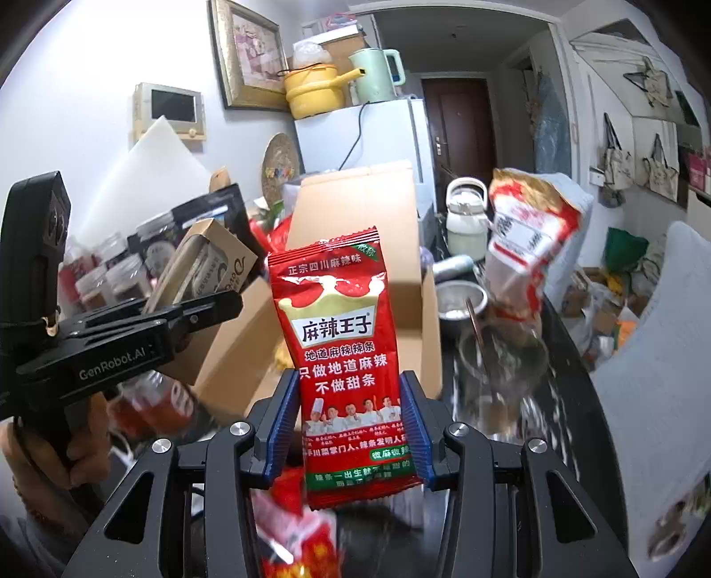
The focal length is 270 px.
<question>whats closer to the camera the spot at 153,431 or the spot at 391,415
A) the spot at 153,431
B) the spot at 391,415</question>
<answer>B</answer>
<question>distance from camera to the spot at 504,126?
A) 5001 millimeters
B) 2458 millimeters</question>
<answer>B</answer>
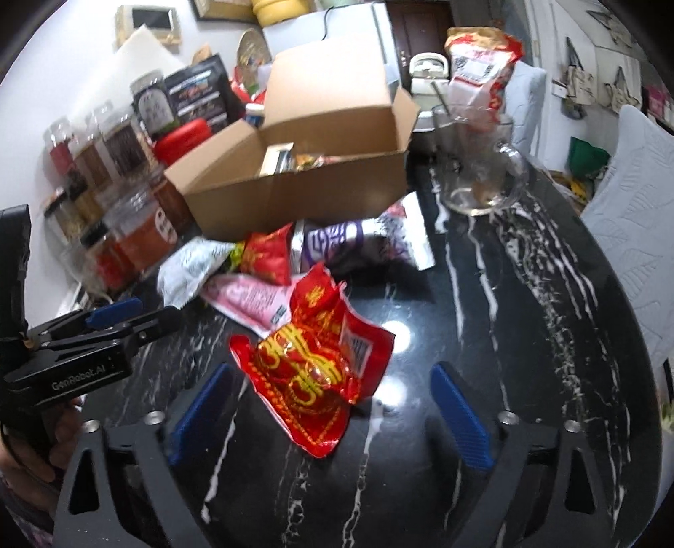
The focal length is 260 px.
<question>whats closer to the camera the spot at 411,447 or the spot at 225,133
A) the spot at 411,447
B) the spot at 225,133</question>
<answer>A</answer>
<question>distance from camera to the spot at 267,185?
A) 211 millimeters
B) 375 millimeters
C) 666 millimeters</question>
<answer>A</answer>
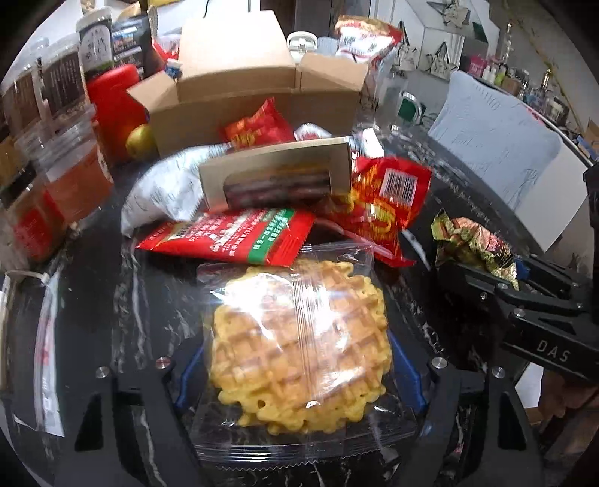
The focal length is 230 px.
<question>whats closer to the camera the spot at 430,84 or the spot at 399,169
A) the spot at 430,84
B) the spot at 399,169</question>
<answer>B</answer>
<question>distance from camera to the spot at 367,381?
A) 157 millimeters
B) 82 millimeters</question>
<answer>B</answer>
